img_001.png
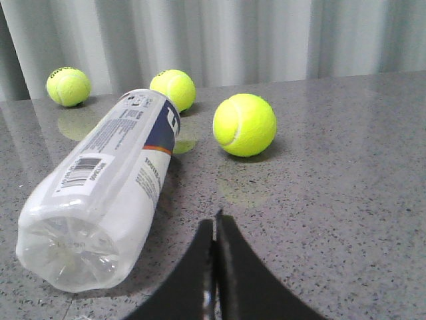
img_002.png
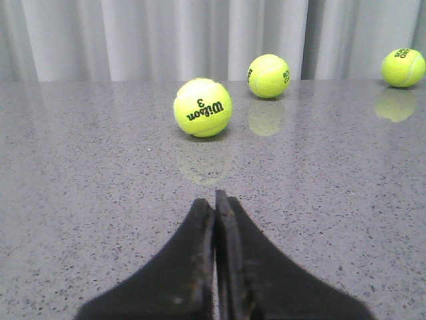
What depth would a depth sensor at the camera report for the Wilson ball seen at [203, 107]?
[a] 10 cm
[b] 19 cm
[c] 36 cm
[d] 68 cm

c

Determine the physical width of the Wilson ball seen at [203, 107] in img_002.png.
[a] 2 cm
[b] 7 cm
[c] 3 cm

b

